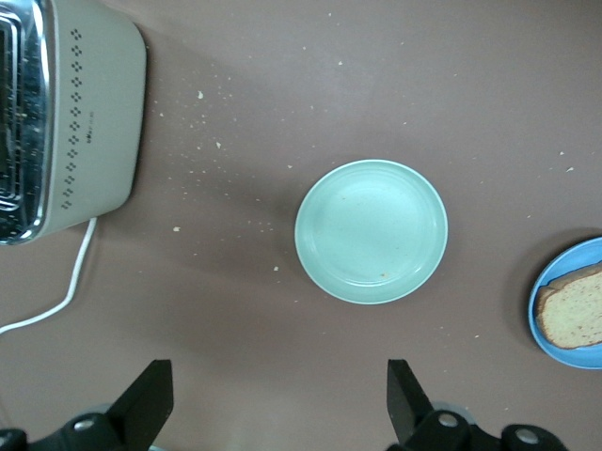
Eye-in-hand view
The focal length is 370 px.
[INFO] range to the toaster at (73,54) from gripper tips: 32.8 cm
